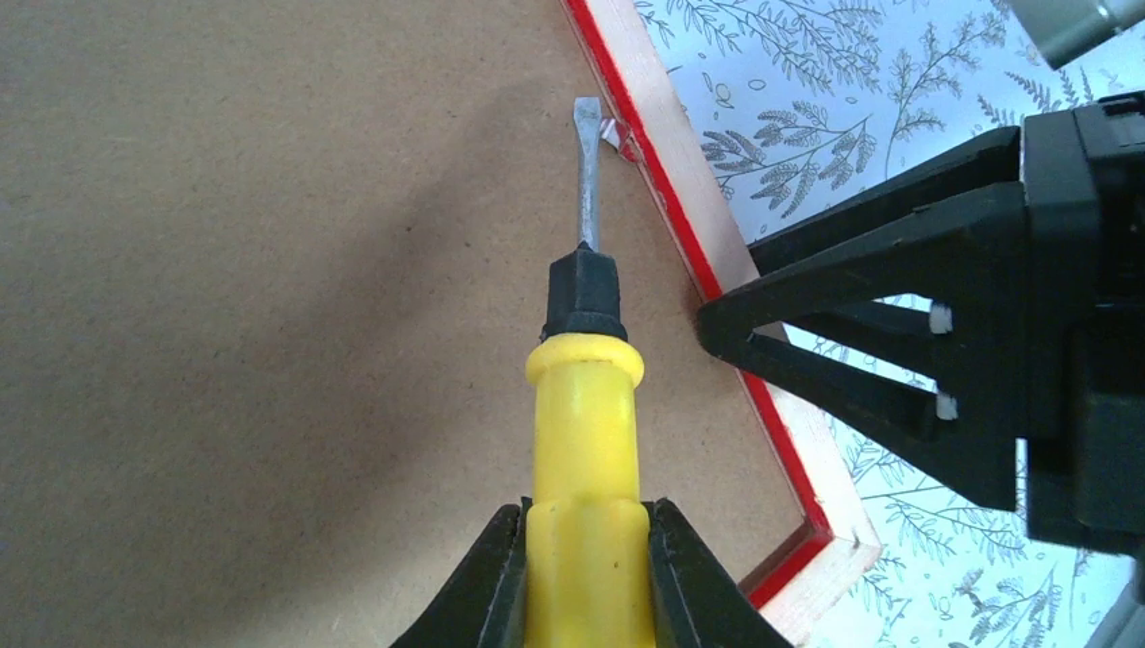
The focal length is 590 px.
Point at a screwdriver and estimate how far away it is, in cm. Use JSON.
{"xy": [586, 520], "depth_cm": 7.8}
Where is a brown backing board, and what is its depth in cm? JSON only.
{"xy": [288, 165], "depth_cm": 12.9}
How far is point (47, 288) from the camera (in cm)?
10.9
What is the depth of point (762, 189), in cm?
20.1
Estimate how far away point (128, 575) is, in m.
0.11
